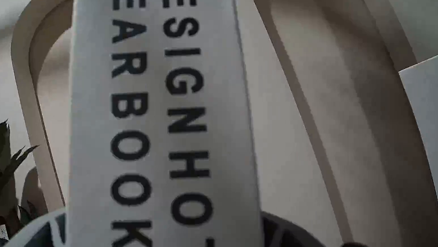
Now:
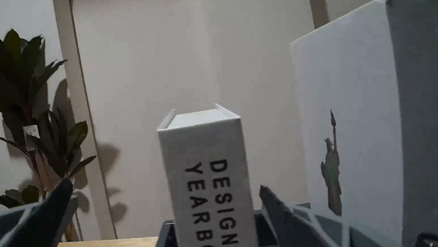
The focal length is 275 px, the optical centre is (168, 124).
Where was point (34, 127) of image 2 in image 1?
[2, 227]
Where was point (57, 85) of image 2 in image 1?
[25, 175]
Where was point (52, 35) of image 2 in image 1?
[17, 120]
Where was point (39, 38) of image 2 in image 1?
[4, 125]
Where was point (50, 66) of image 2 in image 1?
[18, 155]
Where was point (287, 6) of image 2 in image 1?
[259, 66]
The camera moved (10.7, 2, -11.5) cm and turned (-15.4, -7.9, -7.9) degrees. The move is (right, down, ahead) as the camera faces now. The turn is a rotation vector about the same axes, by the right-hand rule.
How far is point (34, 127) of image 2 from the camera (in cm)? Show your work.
Same point in image 1: (2, 227)
Lens distortion: too large to triangulate
Depth by eye ≈ 139.4 cm
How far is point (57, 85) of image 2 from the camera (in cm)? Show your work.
Same point in image 1: (25, 175)
Lens distortion: too large to triangulate
Depth by eye ≈ 149.6 cm
